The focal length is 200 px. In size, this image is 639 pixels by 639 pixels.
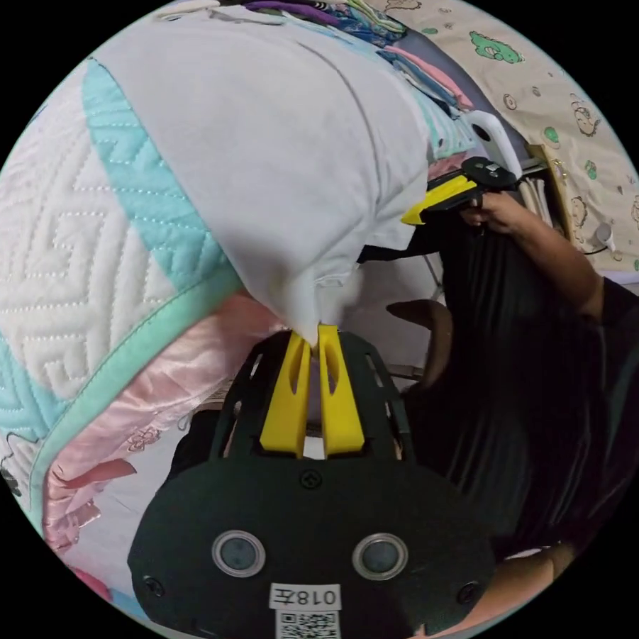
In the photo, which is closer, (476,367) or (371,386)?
(371,386)

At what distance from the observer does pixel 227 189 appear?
0.247 ft

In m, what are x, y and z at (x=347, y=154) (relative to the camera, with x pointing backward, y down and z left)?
(-0.115, -0.118, -0.020)

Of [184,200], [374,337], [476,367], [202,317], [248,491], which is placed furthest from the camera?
[374,337]

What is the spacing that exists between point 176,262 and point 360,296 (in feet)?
2.51

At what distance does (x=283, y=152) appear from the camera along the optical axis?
0.09 meters

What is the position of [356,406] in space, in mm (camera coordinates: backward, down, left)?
(-74, 34, -15)

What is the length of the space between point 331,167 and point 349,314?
67.0cm

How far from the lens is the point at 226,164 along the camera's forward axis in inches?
2.73

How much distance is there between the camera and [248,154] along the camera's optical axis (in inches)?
2.91

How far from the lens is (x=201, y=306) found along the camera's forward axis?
0.09 m

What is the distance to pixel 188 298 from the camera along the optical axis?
0.08 meters

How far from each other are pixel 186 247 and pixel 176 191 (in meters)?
0.03

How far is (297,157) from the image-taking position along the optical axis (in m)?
0.09

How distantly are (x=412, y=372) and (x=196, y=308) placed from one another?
568mm

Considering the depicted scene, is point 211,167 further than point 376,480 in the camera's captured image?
Yes

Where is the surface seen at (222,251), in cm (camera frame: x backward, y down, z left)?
(-8.9, -3.4, 4.8)

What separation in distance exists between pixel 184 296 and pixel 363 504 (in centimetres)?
10.4

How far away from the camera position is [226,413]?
0.225ft

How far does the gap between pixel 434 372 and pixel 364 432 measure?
0.23 meters

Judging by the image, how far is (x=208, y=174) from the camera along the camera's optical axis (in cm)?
6.6

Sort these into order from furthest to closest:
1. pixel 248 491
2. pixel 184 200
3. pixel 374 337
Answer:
1. pixel 374 337
2. pixel 184 200
3. pixel 248 491

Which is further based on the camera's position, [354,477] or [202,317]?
[202,317]
